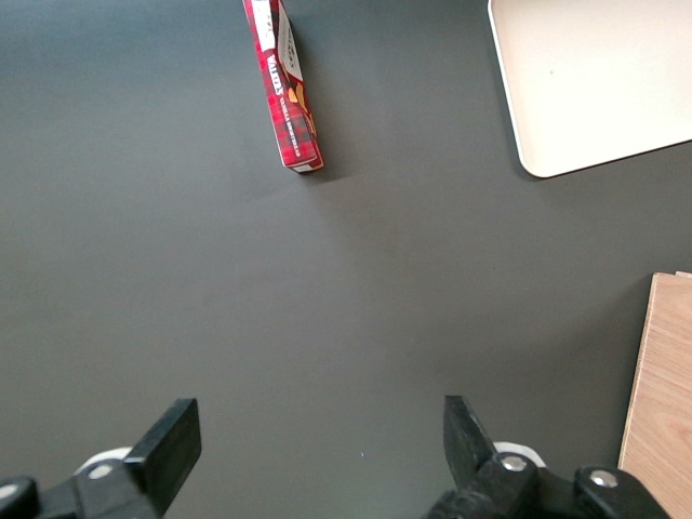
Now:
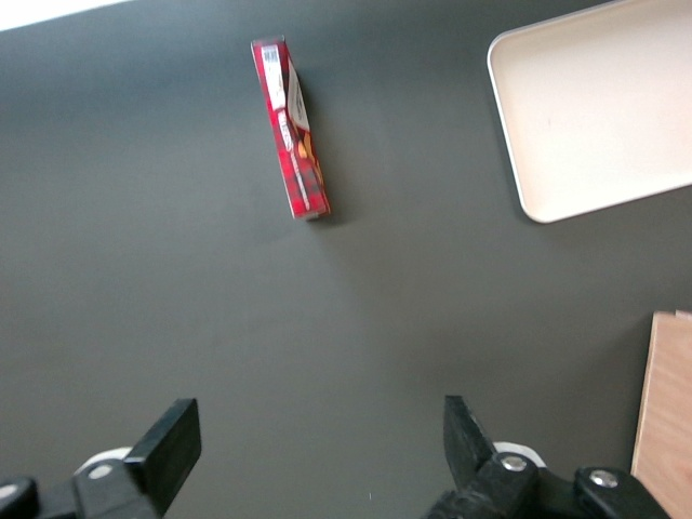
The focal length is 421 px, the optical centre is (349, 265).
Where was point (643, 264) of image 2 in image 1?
[645, 222]
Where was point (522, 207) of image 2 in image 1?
[521, 162]
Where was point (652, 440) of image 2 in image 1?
[646, 399]
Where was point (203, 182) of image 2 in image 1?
[193, 134]
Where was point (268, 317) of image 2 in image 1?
[260, 273]
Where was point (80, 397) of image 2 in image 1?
[73, 353]
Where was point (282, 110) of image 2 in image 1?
[272, 53]
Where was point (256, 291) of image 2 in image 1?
[248, 247]
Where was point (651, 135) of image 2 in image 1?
[658, 86]
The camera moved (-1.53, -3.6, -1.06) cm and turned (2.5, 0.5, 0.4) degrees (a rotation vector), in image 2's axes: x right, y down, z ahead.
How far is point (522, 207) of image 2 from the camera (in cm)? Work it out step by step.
Same point in image 1: (521, 162)
Lens distortion: small
Without the rotation = (521, 162) rotated by (-2.5, -0.5, -0.4) degrees = (514, 180)
Disparity in y = 180 − 207 = -27 px
Pixels from centre = 180 − 265 = -85 px
Depth = (focal length × move down − pixels from centre × move ahead) / disparity = (421 × (-3.6) − (-85) × (-1.06)) / (-27) = (-1515.6 − 90.1) / (-27) = -1605.7 / (-27) = 59.5 cm
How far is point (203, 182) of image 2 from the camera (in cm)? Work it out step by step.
Same point in image 1: (193, 134)
Lens distortion: small
Without the rotation = (193, 134) rotated by (-2.5, -0.5, -0.4) degrees = (190, 155)
Disparity in y = 155 − 182 = -27 px
Pixels from centre = 155 − 265 = -110 px
Depth = (focal length × move down − pixels from centre × move ahead) / disparity = (421 × (-3.6) − (-110) × (-1.06)) / (-27) = (-1515.6 − 116.6) / (-27) = -1632.2 / (-27) = 60.5 cm
